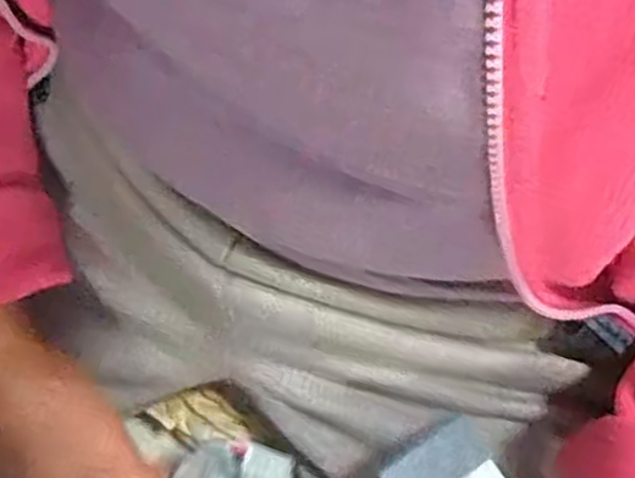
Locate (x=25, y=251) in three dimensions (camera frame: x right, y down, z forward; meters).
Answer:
(-0.134, 0.006, 0.377)

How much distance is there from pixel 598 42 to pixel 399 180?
0.088 metres

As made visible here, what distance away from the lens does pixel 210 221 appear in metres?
0.367

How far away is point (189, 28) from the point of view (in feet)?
0.759

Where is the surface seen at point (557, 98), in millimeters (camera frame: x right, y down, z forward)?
(57, -32, 207)

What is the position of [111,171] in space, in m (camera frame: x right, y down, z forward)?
(-0.097, -0.031, 0.396)

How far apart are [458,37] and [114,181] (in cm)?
23.4

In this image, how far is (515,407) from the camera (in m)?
0.395

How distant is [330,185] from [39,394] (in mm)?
171

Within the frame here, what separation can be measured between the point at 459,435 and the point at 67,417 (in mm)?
180

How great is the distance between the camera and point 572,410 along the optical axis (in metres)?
0.393

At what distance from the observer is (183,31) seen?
23.5 cm

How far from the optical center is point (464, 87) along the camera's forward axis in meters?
0.214

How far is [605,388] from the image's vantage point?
383mm

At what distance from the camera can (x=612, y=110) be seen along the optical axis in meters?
0.203

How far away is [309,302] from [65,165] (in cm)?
15.2

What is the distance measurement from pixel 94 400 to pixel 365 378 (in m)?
0.131

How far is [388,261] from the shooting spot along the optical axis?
0.317m
